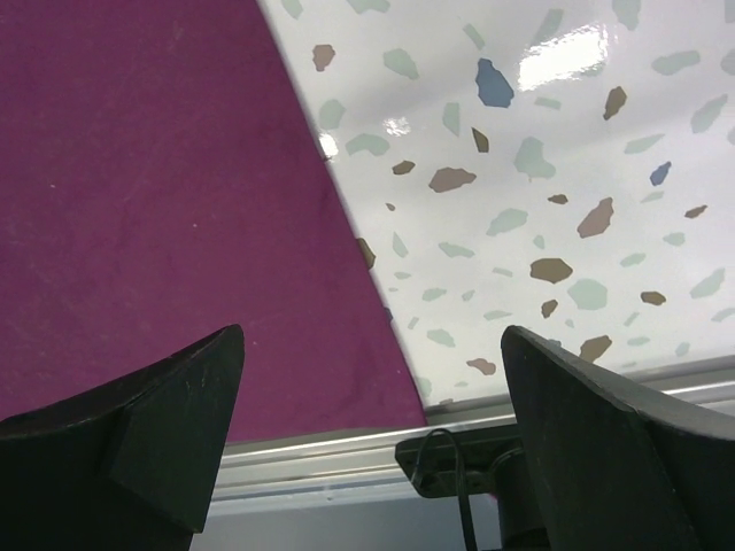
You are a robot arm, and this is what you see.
### How far must the end effector move forward until its tips are level with the purple cloth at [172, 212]? In centimetres, please.
Roughly 9.8 centimeters ahead of the tips.

### The gripper needs to line up with the purple cloth; what side-to-side move does that take? In centimetres, please.
10.6 centimeters to the left.

